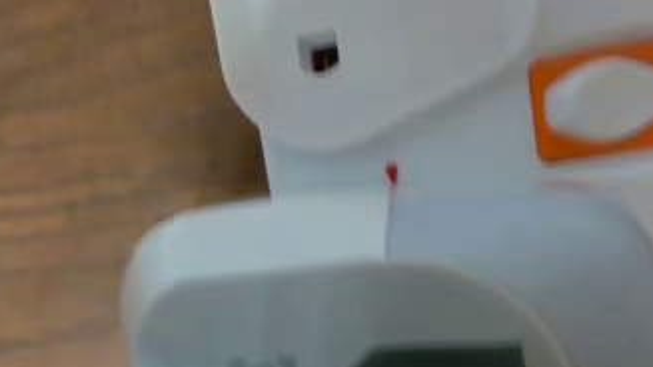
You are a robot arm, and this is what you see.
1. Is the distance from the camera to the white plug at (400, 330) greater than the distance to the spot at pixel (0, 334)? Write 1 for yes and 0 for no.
0
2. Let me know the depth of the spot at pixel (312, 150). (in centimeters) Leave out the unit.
10.3
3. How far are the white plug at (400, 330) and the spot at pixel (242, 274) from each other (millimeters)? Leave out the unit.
19
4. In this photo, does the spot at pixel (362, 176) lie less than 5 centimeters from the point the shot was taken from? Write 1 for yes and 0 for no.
0
